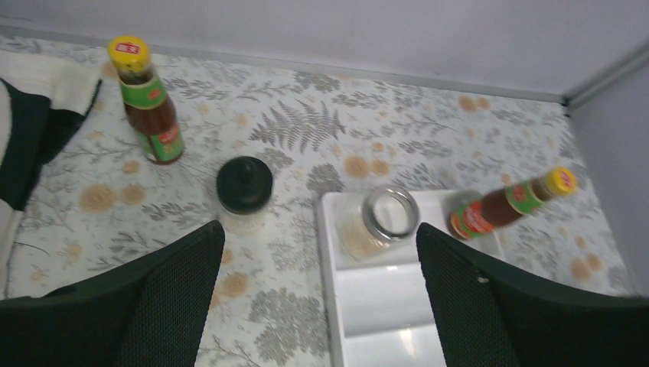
the slim sauce bottle seen at (149, 107) forward separation from the fingertips along the gripper's pointing direction:
19.6 cm
lateral correction for the slim sauce bottle seen at (149, 107):
left
